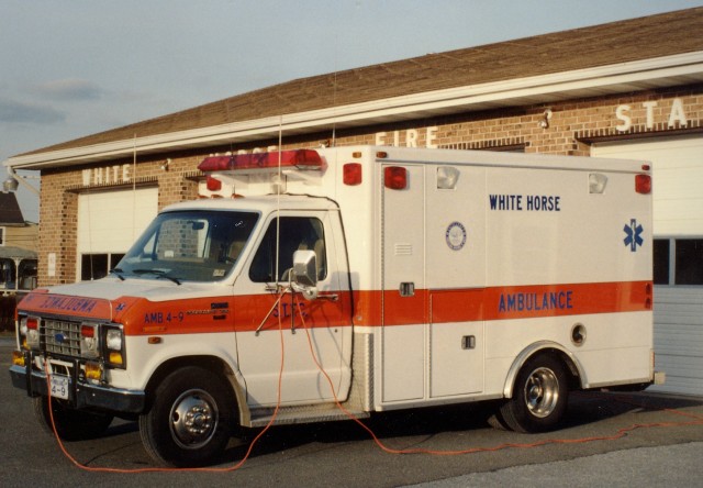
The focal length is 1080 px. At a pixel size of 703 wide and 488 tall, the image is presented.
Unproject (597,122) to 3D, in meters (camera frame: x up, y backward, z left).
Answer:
(1.51, -13.40, -3.06)

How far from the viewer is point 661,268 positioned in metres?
13.3

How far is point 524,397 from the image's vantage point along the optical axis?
9.98 meters

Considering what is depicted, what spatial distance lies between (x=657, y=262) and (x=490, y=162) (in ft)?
14.9

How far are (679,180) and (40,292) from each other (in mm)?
7736

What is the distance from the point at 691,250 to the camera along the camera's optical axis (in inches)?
512

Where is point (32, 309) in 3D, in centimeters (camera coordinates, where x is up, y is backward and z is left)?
(-53, -873, 259)

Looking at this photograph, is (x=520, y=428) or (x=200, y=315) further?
(x=520, y=428)

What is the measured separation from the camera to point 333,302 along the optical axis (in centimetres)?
892

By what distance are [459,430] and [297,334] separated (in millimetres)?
2399

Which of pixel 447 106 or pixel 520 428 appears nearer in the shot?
pixel 520 428

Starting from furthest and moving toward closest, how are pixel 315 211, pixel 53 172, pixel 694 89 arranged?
pixel 53 172 → pixel 694 89 → pixel 315 211

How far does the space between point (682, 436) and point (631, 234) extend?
206cm

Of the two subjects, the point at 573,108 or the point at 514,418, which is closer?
the point at 514,418

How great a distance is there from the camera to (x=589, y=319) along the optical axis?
10391 mm

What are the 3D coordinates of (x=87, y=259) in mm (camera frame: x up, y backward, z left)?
(-339, -22922, 5624)

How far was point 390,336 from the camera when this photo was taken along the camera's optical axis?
29.7 feet

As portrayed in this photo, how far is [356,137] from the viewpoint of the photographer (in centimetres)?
1644

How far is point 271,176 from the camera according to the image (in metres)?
9.67

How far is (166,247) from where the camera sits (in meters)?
9.01

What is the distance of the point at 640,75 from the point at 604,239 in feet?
9.06

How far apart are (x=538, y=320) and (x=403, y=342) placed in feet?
5.24

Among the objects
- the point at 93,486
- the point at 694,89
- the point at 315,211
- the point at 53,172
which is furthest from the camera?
the point at 53,172
